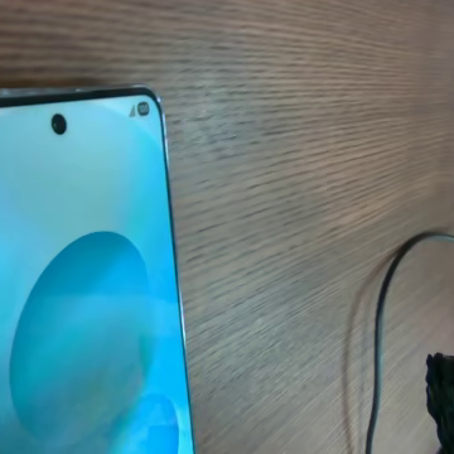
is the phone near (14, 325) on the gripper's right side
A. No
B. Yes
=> A
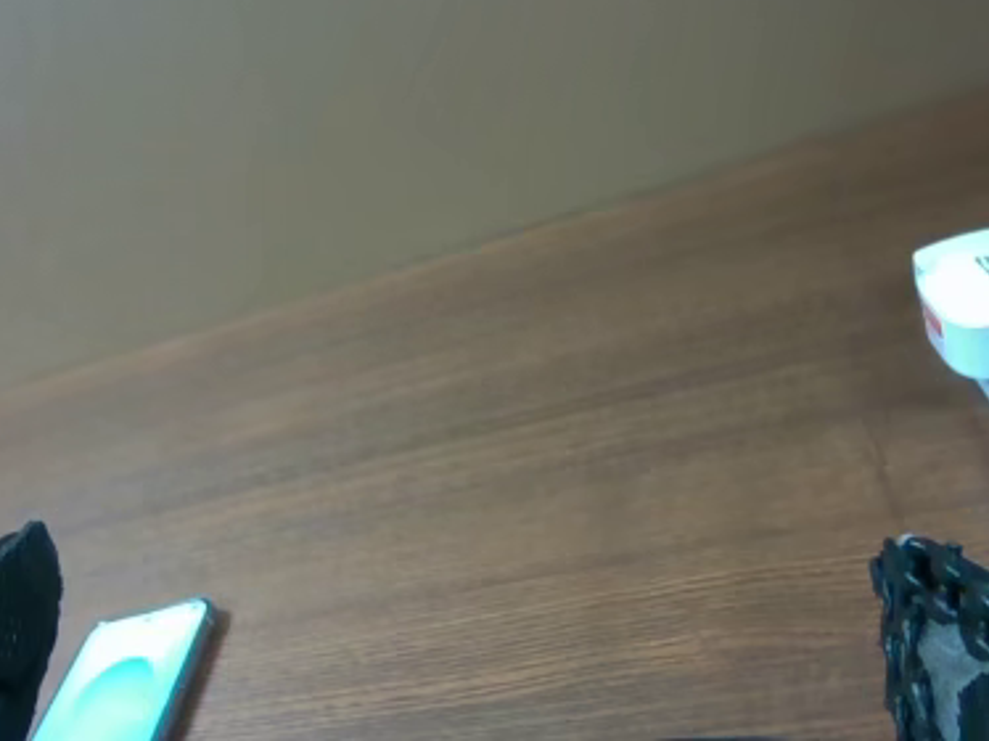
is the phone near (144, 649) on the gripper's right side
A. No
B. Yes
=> A
